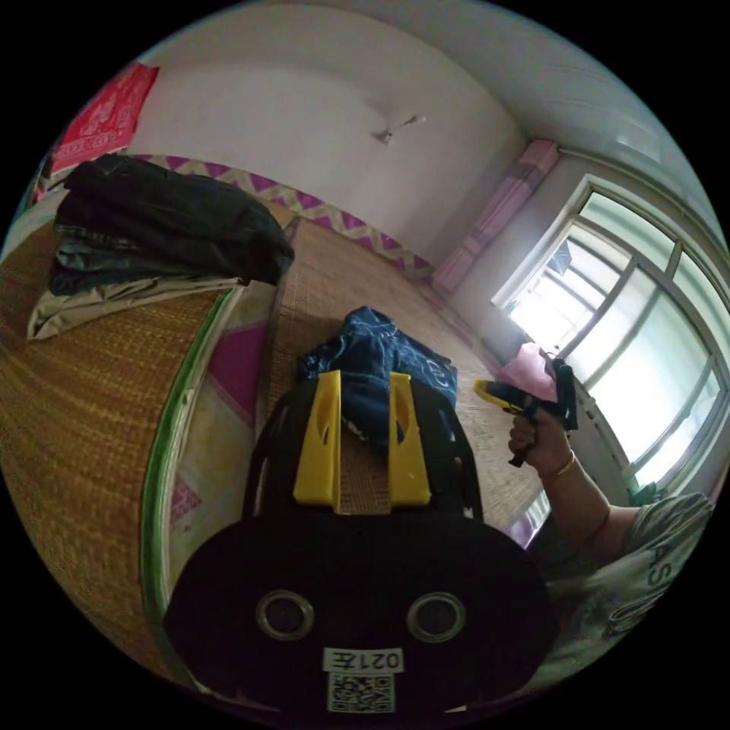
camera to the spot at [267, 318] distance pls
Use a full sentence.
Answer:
The distance from the camera to the spot at [267, 318] comes out to 463mm.
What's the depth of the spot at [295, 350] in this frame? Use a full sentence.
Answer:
Relative to the camera, the spot at [295, 350] sits at a depth of 428mm.
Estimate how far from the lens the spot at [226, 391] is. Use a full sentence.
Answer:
The picture puts the spot at [226, 391] at a depth of 300mm.
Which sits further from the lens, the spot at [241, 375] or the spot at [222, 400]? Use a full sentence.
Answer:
Of the two, the spot at [222, 400] and the spot at [241, 375], the farther is the spot at [241, 375].
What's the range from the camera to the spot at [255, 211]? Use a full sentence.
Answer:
The camera sees the spot at [255, 211] at a depth of 355mm.
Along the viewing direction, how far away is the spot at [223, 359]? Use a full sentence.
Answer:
In this image, the depth of the spot at [223, 359] is roughly 334mm.
